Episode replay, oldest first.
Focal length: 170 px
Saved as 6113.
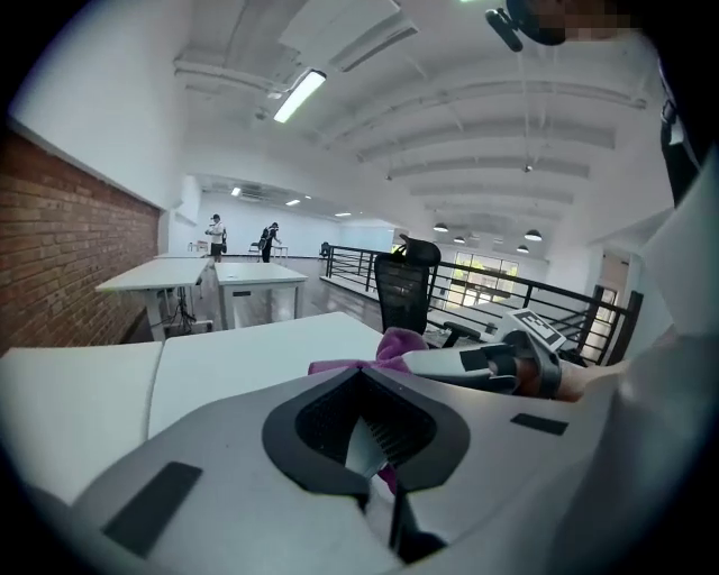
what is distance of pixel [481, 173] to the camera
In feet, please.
11.4
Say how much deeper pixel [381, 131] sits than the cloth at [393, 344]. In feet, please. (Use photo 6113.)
8.7
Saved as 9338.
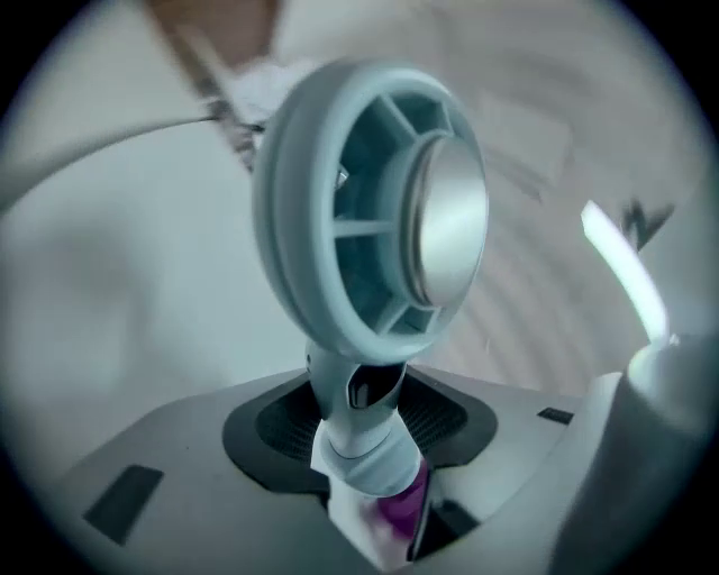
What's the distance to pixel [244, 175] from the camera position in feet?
1.0
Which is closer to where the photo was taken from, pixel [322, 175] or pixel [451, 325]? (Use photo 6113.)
pixel [451, 325]
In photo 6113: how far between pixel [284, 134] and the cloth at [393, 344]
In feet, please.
14.5
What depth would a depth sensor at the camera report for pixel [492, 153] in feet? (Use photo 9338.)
4.2
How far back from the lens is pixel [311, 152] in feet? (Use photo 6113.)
10.6
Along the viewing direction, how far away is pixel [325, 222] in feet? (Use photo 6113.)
18.4
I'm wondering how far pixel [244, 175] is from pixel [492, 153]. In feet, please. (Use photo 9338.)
7.6
